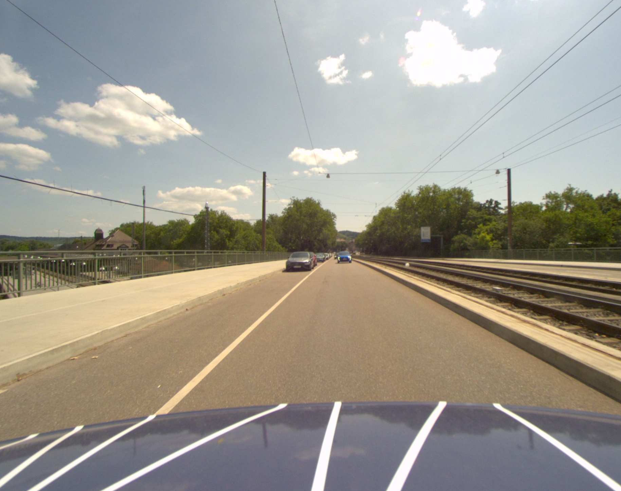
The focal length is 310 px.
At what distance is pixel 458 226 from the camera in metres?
61.2

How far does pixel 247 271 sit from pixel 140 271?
7.34m

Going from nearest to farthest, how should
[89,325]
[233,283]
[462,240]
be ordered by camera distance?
[89,325] → [233,283] → [462,240]

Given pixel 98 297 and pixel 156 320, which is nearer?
pixel 156 320

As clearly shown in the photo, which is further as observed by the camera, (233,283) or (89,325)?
(233,283)

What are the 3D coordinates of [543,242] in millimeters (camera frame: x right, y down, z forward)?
(32318, -468, 39846)

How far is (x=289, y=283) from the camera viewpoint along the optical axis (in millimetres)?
14948

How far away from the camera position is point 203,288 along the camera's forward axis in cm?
1207

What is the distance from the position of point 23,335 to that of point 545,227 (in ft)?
171

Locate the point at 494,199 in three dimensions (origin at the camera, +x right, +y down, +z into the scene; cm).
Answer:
(3807, -939, 6041)

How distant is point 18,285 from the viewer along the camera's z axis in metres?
9.05

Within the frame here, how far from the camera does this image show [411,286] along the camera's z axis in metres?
11.1

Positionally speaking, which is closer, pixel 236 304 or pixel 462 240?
pixel 236 304

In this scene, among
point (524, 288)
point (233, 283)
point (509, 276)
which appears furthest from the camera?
point (509, 276)

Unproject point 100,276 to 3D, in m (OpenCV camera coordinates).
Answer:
(-7.48, 1.11, 11.97)

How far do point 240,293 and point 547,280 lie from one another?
12354 mm

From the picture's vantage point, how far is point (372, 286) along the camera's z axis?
13303 mm

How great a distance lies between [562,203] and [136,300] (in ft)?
190

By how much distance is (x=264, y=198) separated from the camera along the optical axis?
39.6m

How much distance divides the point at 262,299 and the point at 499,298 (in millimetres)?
7205

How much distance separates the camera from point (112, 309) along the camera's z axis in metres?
8.07

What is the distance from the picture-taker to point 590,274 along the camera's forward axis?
1612 cm

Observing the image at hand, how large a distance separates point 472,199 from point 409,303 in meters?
60.1
